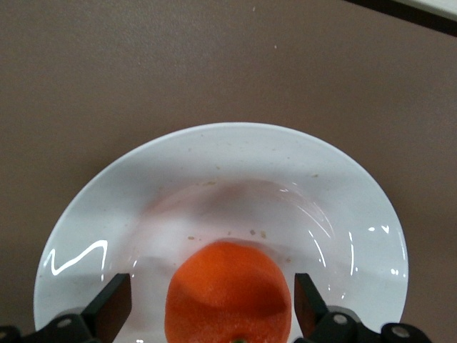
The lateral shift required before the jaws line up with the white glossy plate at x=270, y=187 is 35 millimetres right.
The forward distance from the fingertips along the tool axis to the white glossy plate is 17 millimetres.
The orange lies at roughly 141 millimetres from the camera.
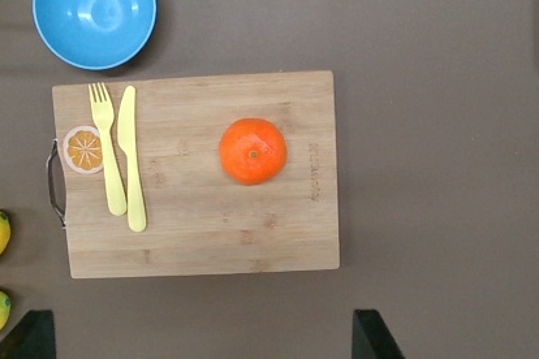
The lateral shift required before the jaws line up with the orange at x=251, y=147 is 25 millimetres right.
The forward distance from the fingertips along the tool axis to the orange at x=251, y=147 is 371 millimetres.
